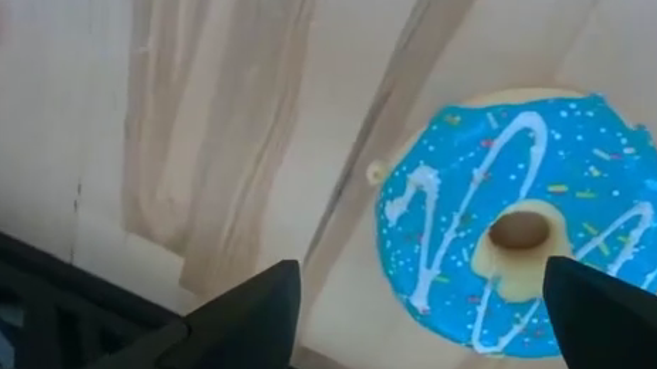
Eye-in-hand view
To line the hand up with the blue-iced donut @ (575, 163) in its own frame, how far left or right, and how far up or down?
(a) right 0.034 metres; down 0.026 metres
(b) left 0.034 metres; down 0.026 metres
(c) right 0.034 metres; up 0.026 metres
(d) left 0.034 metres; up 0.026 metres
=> (c)
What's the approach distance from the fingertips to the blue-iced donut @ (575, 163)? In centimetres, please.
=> 0.8 centimetres.
